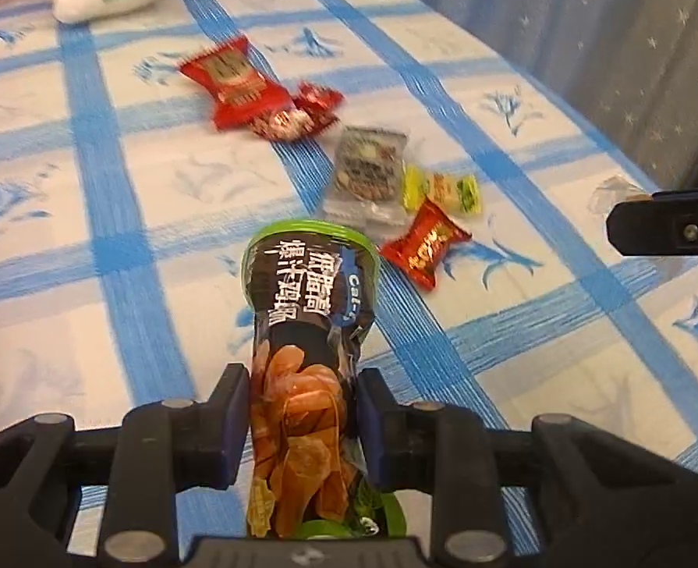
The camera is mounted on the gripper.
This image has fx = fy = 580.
how far the spot at pixel (664, 504) from the spot at pixel (320, 224)
Measure in millimeters.
=> roughly 147 mm
Depth-wise, the spot at pixel (664, 504) or the spot at pixel (320, 224): which comes first?
=> the spot at pixel (664, 504)
Please compare the spot at pixel (245, 547) and the spot at pixel (304, 289) and say which is nearer to the camera.
=> the spot at pixel (245, 547)
Which is more close to camera, the spot at pixel (154, 23) or the spot at pixel (299, 461)?
=> the spot at pixel (299, 461)
Compute the depth of the spot at pixel (215, 119) in camera coordinates. Measure in millimeters.
=> roughly 343 mm
Taking depth into account, what's the distance between the spot at pixel (154, 23) and the spot at pixel (299, 461) (millimeters)?
=> roughly 420 mm
